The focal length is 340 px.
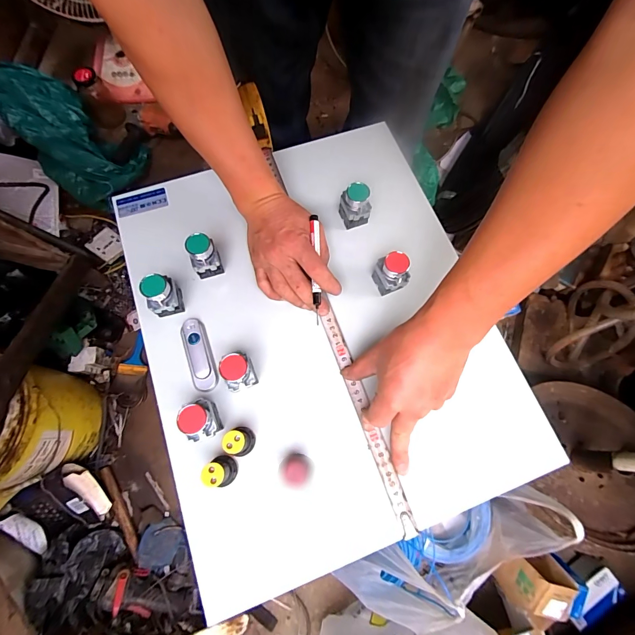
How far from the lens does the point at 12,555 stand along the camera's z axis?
29.02 inches

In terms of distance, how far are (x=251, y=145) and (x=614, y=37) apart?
11.83 inches

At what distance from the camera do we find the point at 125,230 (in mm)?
445

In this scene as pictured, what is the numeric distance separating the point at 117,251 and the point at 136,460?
22.71 inches

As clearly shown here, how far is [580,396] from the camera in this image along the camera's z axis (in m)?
0.806

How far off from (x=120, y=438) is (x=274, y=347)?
727mm

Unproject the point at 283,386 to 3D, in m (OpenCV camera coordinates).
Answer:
(-0.039, 0.079, 0.394)

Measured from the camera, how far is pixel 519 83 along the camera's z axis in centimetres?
100.1

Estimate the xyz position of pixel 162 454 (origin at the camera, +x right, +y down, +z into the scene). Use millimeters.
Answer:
(-407, 360, 901)

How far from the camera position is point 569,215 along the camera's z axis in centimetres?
22.1

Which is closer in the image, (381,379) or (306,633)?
(381,379)

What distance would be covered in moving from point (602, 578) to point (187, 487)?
918 millimetres

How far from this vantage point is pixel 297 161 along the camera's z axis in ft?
1.610

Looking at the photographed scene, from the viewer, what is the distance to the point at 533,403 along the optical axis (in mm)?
396

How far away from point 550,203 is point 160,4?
331 millimetres

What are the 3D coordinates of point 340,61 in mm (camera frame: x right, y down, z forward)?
(70, -791, 1060)

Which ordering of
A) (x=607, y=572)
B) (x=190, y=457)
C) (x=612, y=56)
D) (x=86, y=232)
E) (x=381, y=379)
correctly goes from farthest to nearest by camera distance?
(x=86, y=232), (x=607, y=572), (x=190, y=457), (x=381, y=379), (x=612, y=56)

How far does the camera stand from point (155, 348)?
0.400 meters

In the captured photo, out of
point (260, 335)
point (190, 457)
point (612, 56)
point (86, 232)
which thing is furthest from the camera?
point (86, 232)

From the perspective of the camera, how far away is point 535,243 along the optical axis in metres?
0.238

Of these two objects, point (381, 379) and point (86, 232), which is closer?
point (381, 379)

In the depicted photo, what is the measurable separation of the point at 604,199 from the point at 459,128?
1.094m

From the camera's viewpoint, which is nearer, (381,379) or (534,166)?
(534,166)
